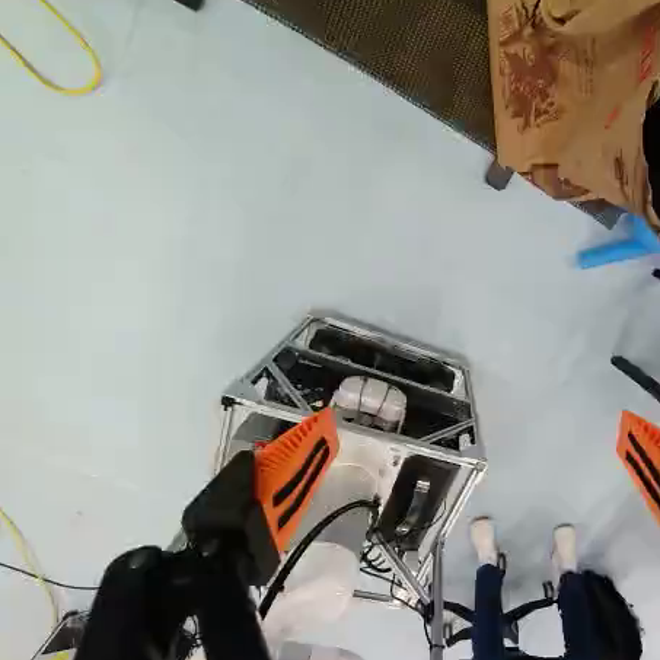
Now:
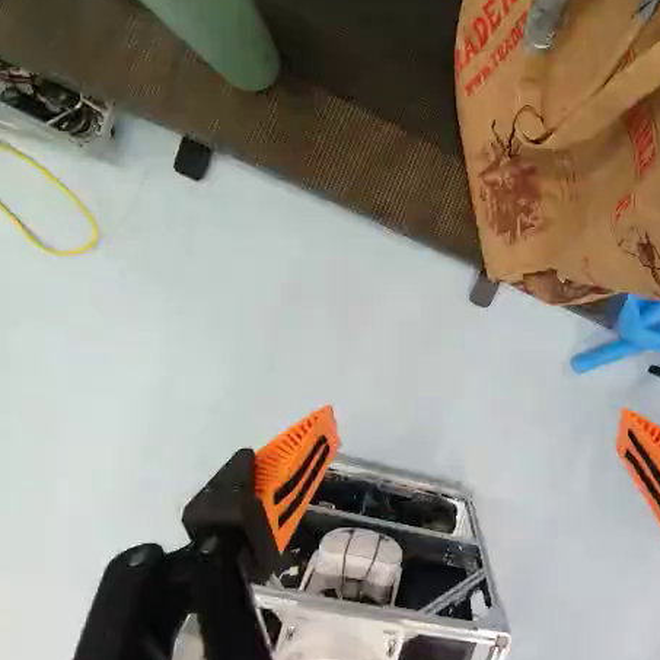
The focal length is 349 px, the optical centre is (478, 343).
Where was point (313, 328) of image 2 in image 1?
[326, 194]
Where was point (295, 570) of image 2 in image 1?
[320, 402]
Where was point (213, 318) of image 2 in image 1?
[226, 174]
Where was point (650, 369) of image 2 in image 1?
[654, 272]
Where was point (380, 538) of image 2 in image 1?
[389, 387]
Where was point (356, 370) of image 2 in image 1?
[368, 242]
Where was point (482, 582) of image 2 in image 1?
[470, 427]
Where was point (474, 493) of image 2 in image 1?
[471, 364]
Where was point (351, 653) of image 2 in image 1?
[366, 461]
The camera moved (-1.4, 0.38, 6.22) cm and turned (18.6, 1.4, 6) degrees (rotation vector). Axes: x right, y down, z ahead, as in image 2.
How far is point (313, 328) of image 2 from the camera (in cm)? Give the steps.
In image 1: (326, 194)
Lens distortion: small
Without the rotation = (326, 194) rotated by (-18.6, -1.4, -6) degrees = (319, 330)
Shift in x = 319 − 313 = 6 px, too small to triangulate
Depth by eye ≈ 104.3 cm
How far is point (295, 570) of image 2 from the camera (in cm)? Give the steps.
In image 1: (320, 402)
Lens distortion: small
Without the rotation = (320, 402) rotated by (-18.6, -1.4, -6) degrees = (303, 552)
Shift in y = 552 − 570 = -18 px
Pixels from centre = 552 − 343 = 209 px
Depth = (focal length × move down − pixels from centre × move ahead) / shift = (349 × 0.38 − 209 × 6.22) / (-18) = (132.62 − 1299.98) / (-18) = -1167.36 / (-18) = 64.9 cm
